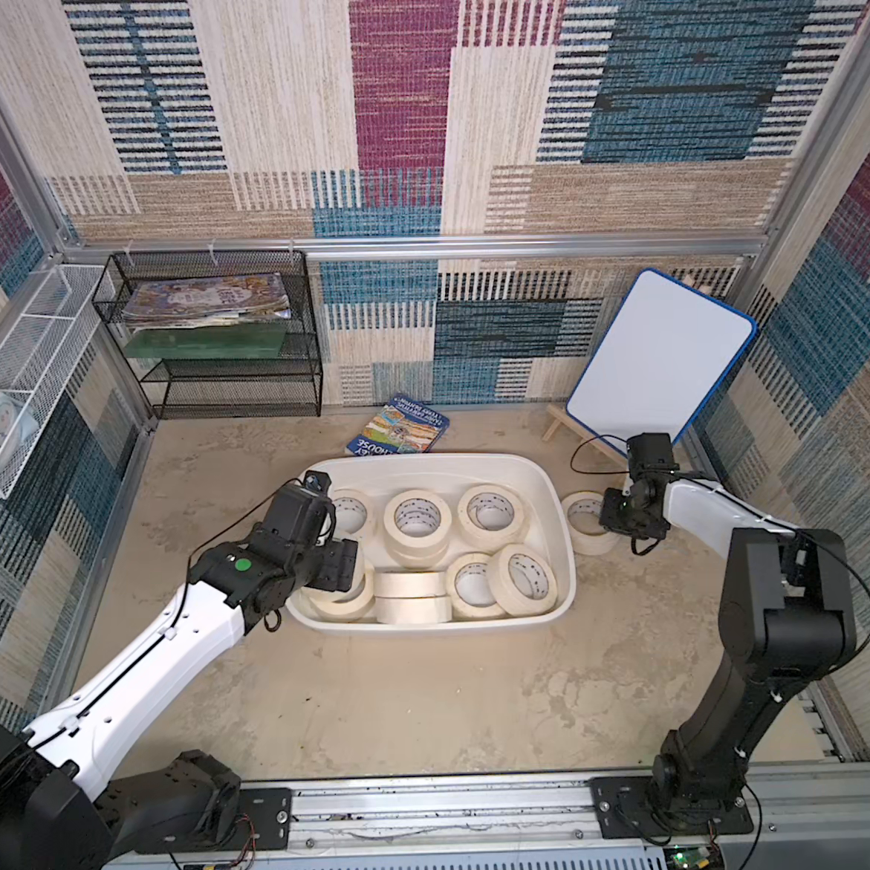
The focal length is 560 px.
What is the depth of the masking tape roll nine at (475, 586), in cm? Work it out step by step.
Opposite edges: (475, 553), (475, 618)
Real size ≈ 11.3 cm
Apparent size = 618 - 553 = 65 px
Distance from the camera = focal length * real size / apparent size = 560 * 11.3 / 65 = 97.4 cm
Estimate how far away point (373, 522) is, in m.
1.01
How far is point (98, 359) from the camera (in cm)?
110.0
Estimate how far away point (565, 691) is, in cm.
85.5
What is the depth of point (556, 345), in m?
1.17
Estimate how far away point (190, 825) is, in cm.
61.3
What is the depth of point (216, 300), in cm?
86.0
